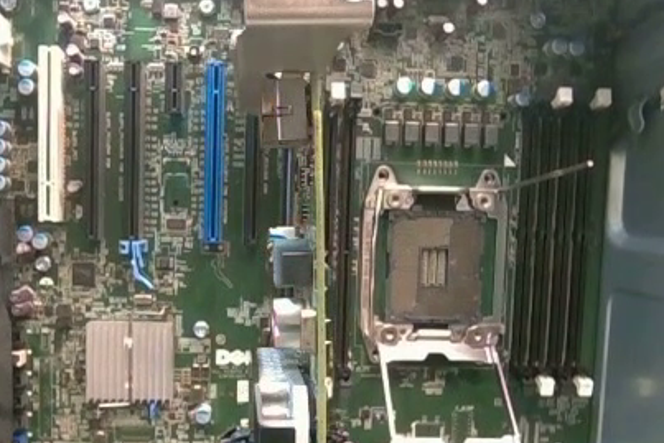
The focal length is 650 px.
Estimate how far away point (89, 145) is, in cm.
32.9
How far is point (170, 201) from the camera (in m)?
0.336
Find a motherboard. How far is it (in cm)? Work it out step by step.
Position in the image: (167, 229)
Edges: (20, 225), (598, 240)
Size in pixels = sqrt((598 - 20)^2 + (240 - 225)^2) = 578 px
Real size: about 30.2 cm
Depth = focal length * real size / size in pixels = 650 * 30.2 / 578 = 34.0 cm
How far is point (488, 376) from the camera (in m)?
0.347
